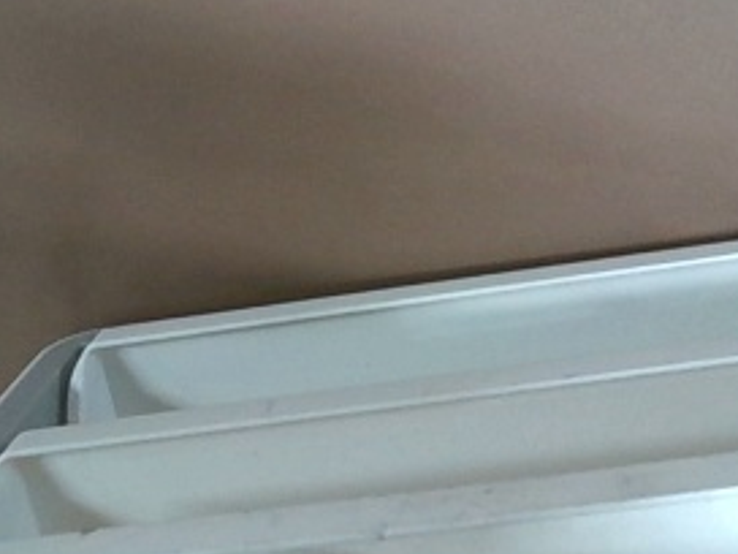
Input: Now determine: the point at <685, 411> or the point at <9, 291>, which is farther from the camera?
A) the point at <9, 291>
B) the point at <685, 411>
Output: A
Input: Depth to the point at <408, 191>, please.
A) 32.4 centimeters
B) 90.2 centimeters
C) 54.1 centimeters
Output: A
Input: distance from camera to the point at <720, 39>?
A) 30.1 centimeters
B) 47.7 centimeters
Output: A
